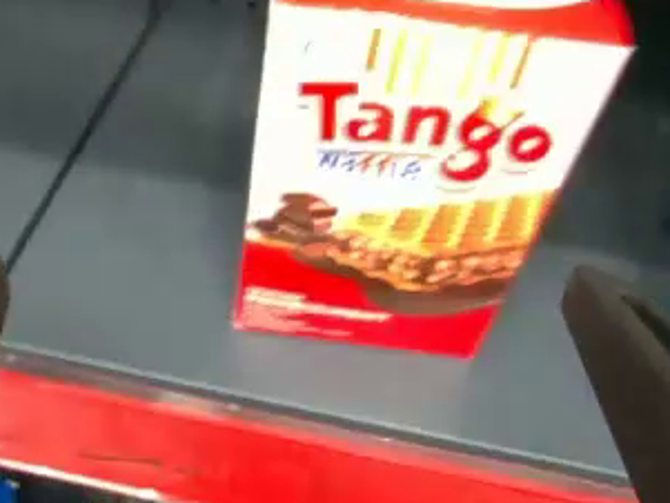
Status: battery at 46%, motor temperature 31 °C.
Question: Let me know whether the wafer box at [430, 150] is farther from the camera than 360 mm.
Answer: no

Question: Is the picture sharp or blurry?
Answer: It is rather blurry, with the small print too soft to read.

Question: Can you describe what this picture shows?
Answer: A red and white Tango box stands on a grey shelf with a red front edge, with dark gripper fingers at the sides of the view.

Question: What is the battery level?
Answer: 46%

Question: Pick the nearer of the spot at [590, 90] and the spot at [83, 368].
Answer: spot at [590, 90]

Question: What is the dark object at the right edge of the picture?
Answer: It looks like one of the gripper's fingers.

